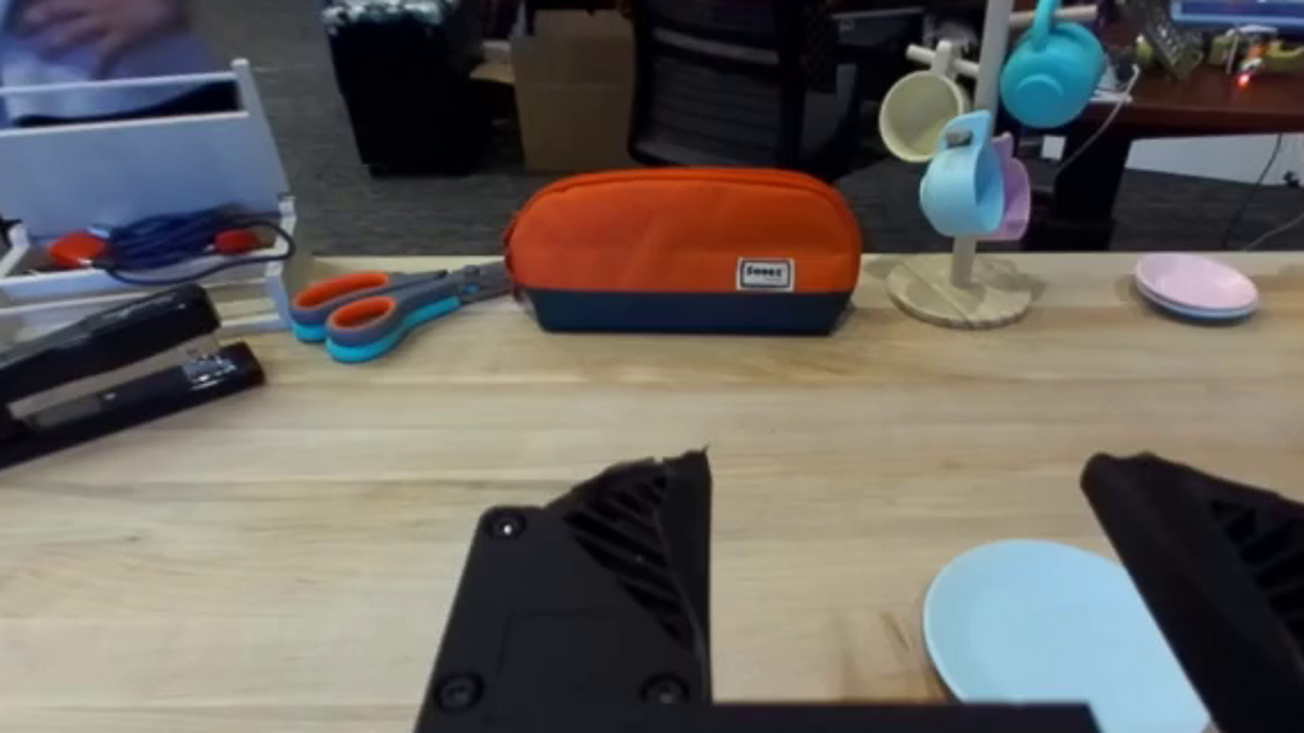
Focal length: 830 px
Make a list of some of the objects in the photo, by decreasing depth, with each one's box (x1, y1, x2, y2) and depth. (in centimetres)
1. cardboard box: [512, 11, 635, 174]; 295.8 cm
2. pink plate: [1135, 253, 1258, 311]; 60.3 cm
3. toy mug: [982, 132, 1032, 242]; 58.8 cm
4. blue cable: [94, 208, 297, 285]; 57.3 cm
5. scissors: [292, 265, 512, 363]; 55.6 cm
6. toy mug: [879, 41, 971, 162]; 54.5 cm
7. orange pencil case: [505, 167, 861, 333]; 54.0 cm
8. toy mug: [920, 112, 1005, 237]; 50.8 cm

